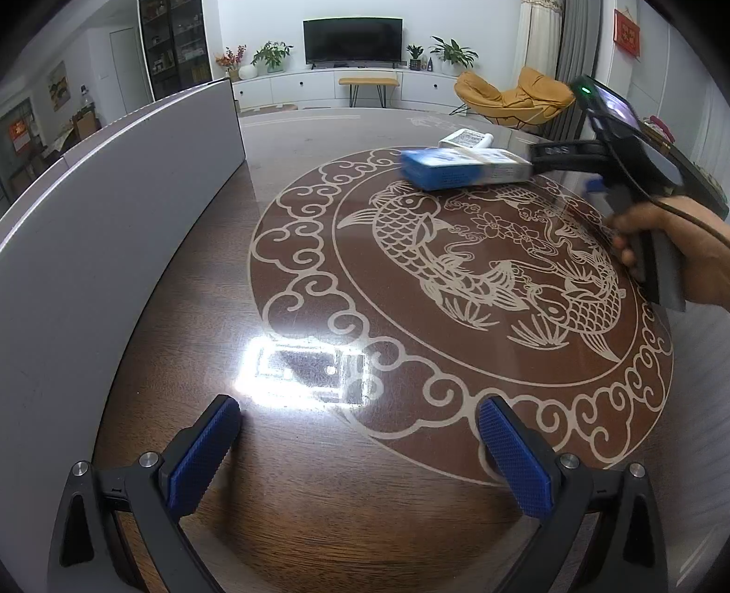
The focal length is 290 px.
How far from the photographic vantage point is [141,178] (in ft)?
0.418

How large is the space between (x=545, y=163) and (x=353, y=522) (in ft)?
1.014

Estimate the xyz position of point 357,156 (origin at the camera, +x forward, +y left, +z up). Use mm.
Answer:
(275, 7, 145)

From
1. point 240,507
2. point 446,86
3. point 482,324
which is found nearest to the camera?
point 240,507

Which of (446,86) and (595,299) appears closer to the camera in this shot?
(595,299)

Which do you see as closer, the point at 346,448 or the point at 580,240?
the point at 346,448

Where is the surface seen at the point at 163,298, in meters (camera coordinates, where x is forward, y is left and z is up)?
(0.153, 0.129, 0.001)

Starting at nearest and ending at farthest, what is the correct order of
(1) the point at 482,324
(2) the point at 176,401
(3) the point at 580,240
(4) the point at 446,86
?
(2) the point at 176,401 → (1) the point at 482,324 → (3) the point at 580,240 → (4) the point at 446,86

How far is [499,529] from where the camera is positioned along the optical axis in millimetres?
79

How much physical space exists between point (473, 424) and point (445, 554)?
59 mm

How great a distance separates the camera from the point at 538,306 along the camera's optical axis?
0.502 ft

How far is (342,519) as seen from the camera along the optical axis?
8.5cm

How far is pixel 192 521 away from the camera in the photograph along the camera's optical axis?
76mm

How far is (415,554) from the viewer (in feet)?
0.247

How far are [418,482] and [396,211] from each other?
17.6 centimetres

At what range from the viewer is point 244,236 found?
7.44 inches

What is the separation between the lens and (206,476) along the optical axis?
2.78 inches

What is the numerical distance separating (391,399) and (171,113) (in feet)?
0.765

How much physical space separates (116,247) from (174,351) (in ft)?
0.231

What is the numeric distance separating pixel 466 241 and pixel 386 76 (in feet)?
8.537

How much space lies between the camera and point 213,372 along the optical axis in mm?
123

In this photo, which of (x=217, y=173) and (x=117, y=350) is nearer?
(x=117, y=350)

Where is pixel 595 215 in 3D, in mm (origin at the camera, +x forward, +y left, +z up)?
(240, -260, 97)
